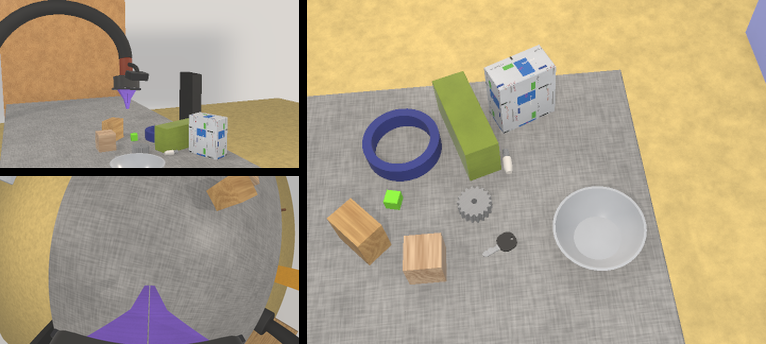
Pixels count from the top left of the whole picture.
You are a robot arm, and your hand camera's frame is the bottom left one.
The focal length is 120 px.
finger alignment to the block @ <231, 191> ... Right: 0.099 m, up: 0.100 m
